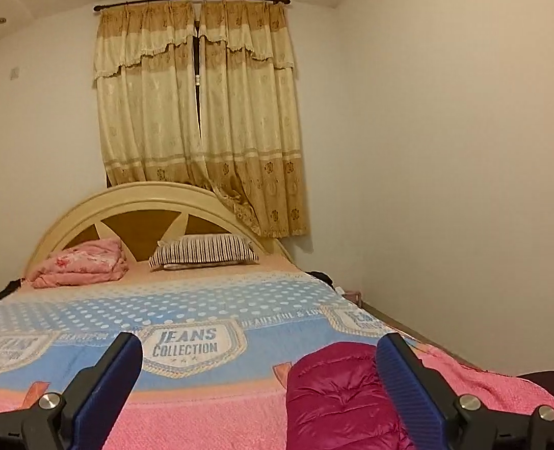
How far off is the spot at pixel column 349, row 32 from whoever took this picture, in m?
~2.208 metres.
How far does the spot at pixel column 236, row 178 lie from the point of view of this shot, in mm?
~2188 millimetres.
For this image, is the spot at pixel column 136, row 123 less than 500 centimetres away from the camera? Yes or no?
Yes.
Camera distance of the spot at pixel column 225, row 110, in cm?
~210.3 centimetres.
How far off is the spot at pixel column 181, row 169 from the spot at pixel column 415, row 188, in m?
~1.538 metres.
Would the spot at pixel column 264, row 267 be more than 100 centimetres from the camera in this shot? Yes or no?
Yes.
